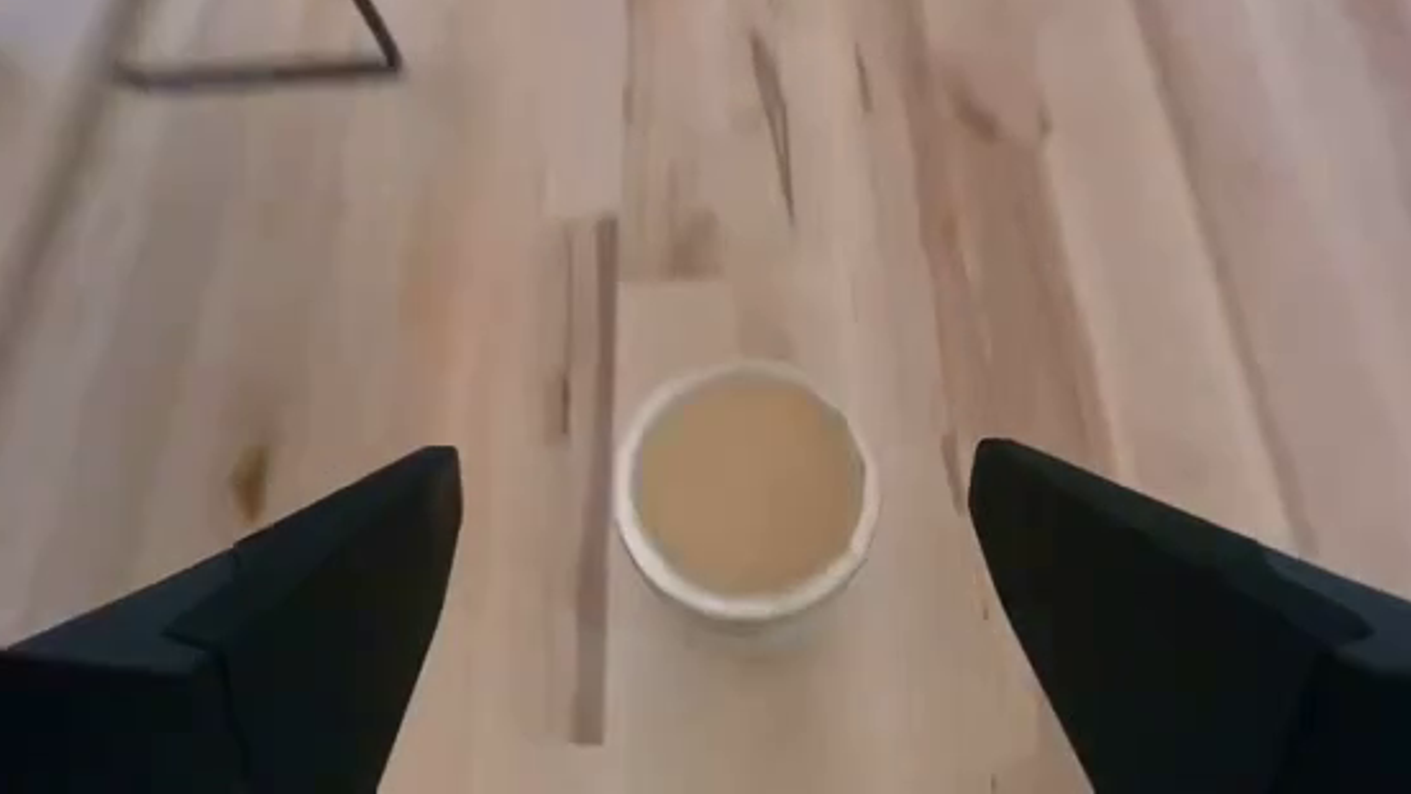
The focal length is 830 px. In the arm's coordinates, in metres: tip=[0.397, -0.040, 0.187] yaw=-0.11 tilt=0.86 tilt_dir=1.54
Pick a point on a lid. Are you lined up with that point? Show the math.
Lid: pixel (749, 495)
Where the gripper would land if lowered vertically: (733, 598)
Gap right in the image ≈ 0.005 m
Gap up in the image ≈ 0.022 m
Image right, in the arm's axes = (cos(yaw), sin(yaw)) = (cos(-0.11), sin(-0.11)) = (0.994, -0.110)
Image up, in the arm's axes = (-sin(yaw), cos(yaw)) = (0.110, 0.994)
Move = gap right · image right + gap up · image up = 0.005 · (0.994, -0.110) + 0.022 · (0.110, 0.994) = (0.007, 0.021) m
Target = tip + move = (0.397, -0.040) + (0.007, 0.021) = (0.404, -0.019) m
Distance to move = √(0.007² + 0.021²) = 0.022 m
Lined up (within 0.02 m)? 0.022 ≥ 0.02, so no
